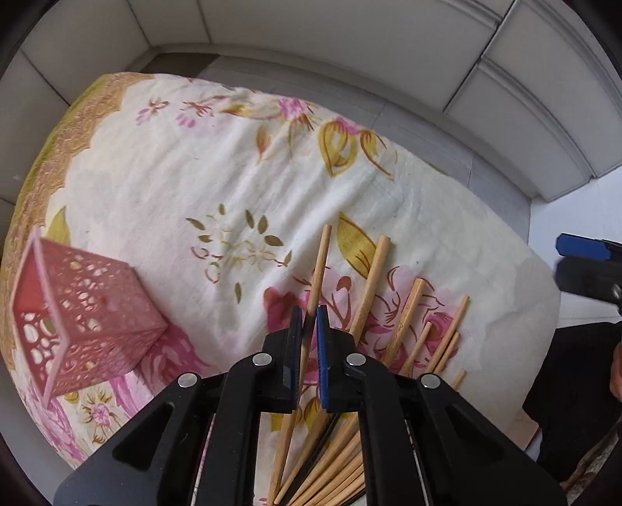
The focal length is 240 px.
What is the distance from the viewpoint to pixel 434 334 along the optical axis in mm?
145

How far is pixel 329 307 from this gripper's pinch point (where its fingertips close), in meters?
0.022

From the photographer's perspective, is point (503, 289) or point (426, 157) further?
point (426, 157)

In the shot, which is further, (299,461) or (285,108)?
(285,108)

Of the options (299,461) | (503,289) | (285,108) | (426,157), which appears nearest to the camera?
(299,461)

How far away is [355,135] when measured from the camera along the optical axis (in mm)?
173

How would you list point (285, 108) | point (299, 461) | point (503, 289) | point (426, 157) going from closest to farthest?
1. point (299, 461)
2. point (503, 289)
3. point (285, 108)
4. point (426, 157)

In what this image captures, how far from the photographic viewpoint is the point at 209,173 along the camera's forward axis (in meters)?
0.168

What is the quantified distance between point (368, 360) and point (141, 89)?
360mm

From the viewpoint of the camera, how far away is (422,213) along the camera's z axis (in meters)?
0.160

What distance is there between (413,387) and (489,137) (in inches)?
23.73

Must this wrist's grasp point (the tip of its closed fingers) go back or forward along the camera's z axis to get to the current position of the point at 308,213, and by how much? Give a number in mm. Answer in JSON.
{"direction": "forward", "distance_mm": 30}

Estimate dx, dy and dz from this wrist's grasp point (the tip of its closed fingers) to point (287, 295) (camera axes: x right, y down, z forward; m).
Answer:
(-0.015, -0.009, 0.021)

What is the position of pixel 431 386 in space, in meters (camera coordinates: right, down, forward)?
(0.039, 0.042, 0.062)

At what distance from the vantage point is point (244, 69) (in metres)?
0.580

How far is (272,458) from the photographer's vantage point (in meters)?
0.128

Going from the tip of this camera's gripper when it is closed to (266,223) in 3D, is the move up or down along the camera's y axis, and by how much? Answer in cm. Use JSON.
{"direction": "up", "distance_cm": 5.6}

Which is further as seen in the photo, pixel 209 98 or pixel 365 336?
pixel 209 98

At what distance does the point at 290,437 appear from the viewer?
5.00 inches

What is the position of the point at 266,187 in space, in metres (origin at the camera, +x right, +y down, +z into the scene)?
(-0.032, -0.048, 0.164)

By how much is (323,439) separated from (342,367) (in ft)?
0.324

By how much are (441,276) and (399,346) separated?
0.189 ft

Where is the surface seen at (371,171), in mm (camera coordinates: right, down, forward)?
(45, -61, 166)

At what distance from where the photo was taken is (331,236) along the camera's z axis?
0.156 m

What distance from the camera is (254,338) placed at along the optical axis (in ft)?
0.478

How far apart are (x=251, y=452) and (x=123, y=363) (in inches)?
5.26

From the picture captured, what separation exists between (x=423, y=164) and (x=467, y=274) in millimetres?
94
